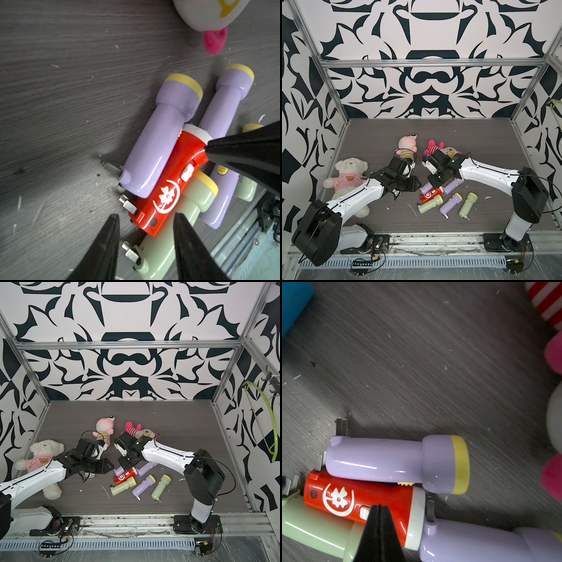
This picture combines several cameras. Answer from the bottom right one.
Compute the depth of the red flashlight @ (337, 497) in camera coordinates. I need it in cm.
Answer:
12.7 cm.
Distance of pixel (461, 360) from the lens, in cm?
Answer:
15.8 cm.
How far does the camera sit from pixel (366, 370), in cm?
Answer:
15.0 cm.
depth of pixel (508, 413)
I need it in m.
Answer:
0.168 m.
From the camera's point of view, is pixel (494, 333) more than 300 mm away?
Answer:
No.
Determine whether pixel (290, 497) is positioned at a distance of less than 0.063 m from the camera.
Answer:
No.
